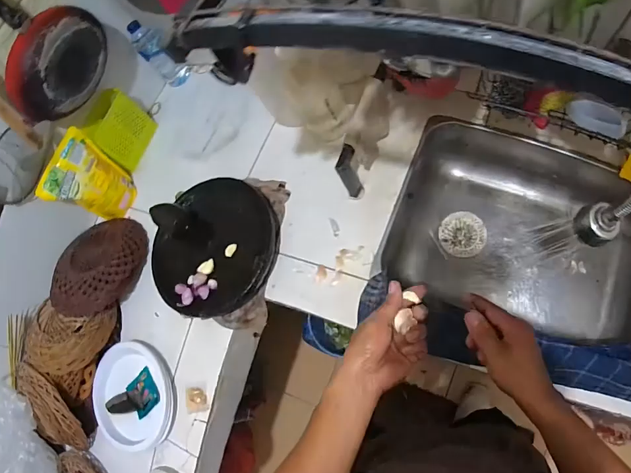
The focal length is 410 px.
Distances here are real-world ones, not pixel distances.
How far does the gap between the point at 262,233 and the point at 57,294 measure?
1.502 feet

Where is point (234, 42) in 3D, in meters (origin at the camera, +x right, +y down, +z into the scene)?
(-0.059, -0.135, 0.255)

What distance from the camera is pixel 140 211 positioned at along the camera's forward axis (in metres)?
0.832

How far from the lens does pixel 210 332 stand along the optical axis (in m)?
0.696

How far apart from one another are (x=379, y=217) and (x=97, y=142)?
0.612 m

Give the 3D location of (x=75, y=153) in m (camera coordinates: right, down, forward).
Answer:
(-0.490, -0.181, 0.708)

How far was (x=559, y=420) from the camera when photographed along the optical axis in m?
0.303

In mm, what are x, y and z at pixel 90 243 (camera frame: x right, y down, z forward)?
(-474, 1, 760)

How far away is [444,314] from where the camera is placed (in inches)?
21.85

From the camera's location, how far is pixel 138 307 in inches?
30.09

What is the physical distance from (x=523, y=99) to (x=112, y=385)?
874 millimetres

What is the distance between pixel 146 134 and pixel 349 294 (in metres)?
0.615

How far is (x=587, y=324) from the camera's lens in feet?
1.991

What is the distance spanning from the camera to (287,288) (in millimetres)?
668

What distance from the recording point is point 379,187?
68.3cm

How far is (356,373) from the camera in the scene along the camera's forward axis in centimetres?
41.7
